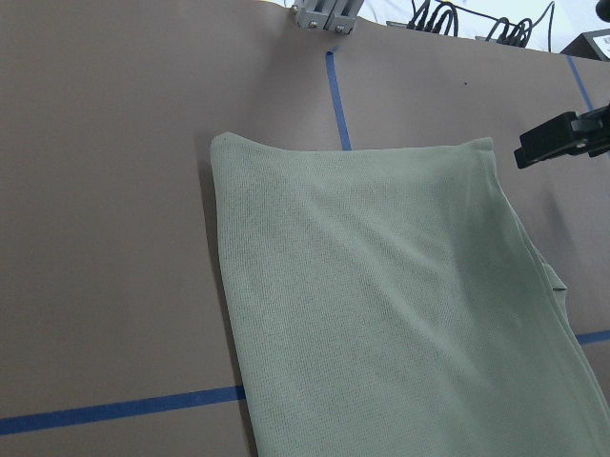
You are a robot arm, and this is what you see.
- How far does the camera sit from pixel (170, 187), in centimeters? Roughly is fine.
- 38 cm
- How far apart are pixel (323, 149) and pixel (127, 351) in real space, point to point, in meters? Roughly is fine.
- 0.26 m
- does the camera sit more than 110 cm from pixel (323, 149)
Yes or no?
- no
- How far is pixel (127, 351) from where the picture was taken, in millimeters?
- 316 mm
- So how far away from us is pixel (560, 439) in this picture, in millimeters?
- 398 mm
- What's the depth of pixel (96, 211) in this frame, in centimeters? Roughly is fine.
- 35 cm
